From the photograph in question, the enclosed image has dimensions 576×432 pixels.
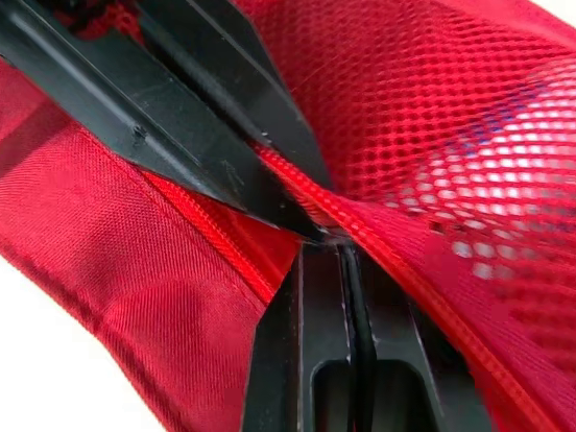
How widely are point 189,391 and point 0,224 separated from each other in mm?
66

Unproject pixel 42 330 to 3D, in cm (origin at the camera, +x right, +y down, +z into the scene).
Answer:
(-6.3, 2.9, 10.4)

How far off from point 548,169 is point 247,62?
3.21 inches

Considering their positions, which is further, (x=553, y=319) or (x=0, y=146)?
(x=0, y=146)

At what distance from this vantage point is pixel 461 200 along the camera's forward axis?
0.10m

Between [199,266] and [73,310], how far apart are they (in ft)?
0.11

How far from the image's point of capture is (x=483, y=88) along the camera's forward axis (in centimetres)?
11.9

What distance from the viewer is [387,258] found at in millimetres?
65

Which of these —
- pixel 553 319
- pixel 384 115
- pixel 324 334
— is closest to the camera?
pixel 324 334

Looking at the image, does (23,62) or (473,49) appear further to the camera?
(473,49)

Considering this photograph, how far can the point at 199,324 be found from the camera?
99mm

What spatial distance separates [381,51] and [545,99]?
4.9cm

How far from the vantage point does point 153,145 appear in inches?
2.74

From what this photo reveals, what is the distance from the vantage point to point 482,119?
0.11m

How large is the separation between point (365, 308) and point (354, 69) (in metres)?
0.08

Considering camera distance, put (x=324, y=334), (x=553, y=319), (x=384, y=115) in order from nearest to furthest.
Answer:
(x=324, y=334), (x=553, y=319), (x=384, y=115)

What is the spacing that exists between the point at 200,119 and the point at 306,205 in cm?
2.5

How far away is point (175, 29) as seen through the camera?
0.07m

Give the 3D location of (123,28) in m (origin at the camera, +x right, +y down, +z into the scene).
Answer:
(-0.030, -0.034, 0.075)

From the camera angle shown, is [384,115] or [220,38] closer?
[220,38]

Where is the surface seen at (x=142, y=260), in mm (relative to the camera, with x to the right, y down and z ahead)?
(-37, 11, 104)

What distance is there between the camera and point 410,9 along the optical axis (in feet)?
0.44

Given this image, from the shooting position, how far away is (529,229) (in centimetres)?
9.5
